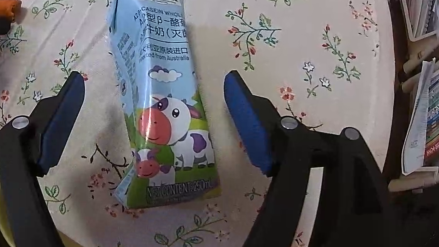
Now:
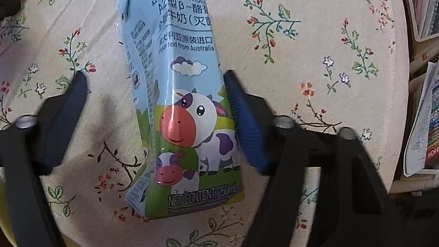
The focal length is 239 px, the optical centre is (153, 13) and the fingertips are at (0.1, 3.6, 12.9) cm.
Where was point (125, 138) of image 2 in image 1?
[115, 140]
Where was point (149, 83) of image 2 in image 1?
[133, 89]
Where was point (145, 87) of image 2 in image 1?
[131, 93]
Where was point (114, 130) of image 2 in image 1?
[105, 133]
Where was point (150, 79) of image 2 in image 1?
[134, 86]
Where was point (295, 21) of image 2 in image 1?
[275, 29]
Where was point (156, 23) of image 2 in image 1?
[138, 36]
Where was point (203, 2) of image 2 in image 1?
[180, 16]
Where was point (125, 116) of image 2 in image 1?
[115, 120]
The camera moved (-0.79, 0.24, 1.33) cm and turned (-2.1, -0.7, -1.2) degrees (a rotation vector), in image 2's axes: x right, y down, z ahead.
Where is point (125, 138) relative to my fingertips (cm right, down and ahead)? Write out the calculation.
Same point in image 1: (115, 140)
Lens distortion: too large to triangulate
Depth by eye ~ 12.6 cm
Right of the camera ~ -1.6 cm
Down from the camera ~ 7.4 cm
Offset = (right, down, depth) - fingertips = (-1.6, 7.4, 12.6) - (0.1, 3.6, 12.9) = (-1.7, 3.8, -0.3) cm
Would the fingertips close on that exact spot? no
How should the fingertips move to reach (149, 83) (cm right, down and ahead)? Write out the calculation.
Same point in image 1: (133, 89)
Lens distortion: small
Without the rotation = (133, 89) rotated by (2.1, 0.7, 1.2) degrees = (135, 79)
Disparity in x = 135 - 149 = -14 px
Pixels from centre = 135 - 153 = -18 px
Depth = (focal length * move right - pixels from centre * move ahead) / disparity = (239 * (-0.79) - (-18) * 1.33) / (-14) = (-188.81 - (-23.94)) / (-14) = -164.87 / (-14) = 11.8 cm
Right of the camera = (x - centre x) * depth / focal length = (149 - 153) * 11.8 / 239 = -0.2 cm
Down from the camera = (y - centre y) * depth / focal length = (83 - 13) * 11.8 / 239 = 3.5 cm
Offset = (right, down, depth) - fingertips = (-0.2, 3.5, 11.8) - (0.1, 3.6, 12.9) = (-0.3, -0.1, -1.1) cm
Would the fingertips close on that exact spot? yes
